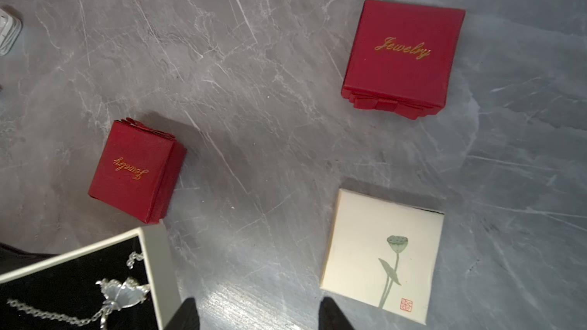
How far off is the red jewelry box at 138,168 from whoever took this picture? Approximately 28.0 centimetres.
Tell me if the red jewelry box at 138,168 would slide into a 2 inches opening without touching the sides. No
